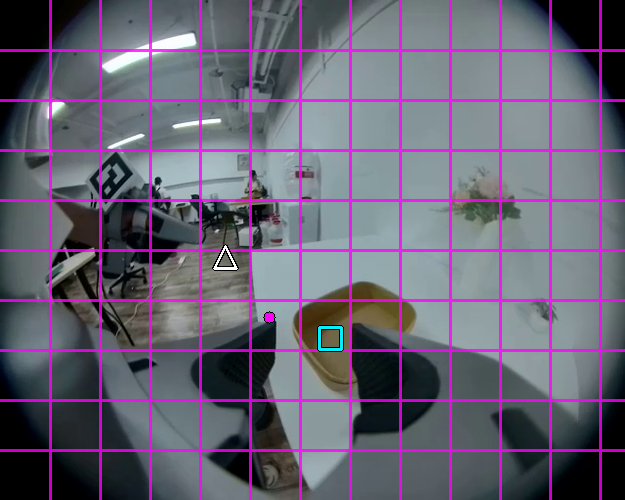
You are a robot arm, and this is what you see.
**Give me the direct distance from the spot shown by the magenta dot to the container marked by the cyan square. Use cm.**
roughly 11.6 cm

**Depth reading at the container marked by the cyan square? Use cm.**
roughly 19.6 cm

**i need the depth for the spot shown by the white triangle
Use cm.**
roughly 203.4 cm

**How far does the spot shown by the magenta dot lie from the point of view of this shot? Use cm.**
roughly 24.6 cm

